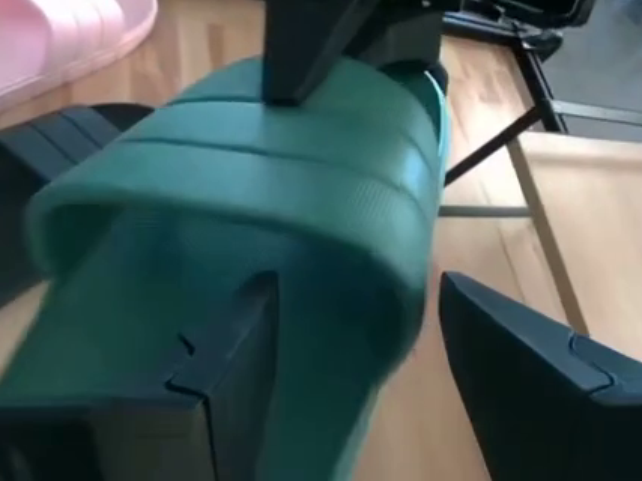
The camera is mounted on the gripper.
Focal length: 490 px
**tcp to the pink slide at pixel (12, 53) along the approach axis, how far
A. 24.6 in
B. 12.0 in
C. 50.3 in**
B. 12.0 in

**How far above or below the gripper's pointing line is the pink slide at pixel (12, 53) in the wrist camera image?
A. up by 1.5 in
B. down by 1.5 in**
A. up by 1.5 in

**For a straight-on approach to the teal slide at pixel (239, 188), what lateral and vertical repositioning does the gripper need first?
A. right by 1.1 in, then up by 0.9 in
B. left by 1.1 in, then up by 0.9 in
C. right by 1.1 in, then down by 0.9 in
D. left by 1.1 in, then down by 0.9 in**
B. left by 1.1 in, then up by 0.9 in

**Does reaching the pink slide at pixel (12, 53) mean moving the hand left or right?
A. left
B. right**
A. left

